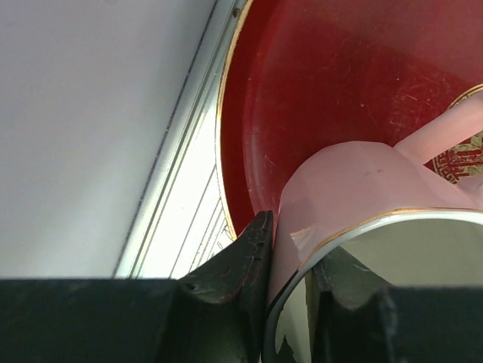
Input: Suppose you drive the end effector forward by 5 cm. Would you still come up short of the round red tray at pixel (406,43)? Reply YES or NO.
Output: YES
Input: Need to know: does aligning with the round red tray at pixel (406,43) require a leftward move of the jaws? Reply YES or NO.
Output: NO
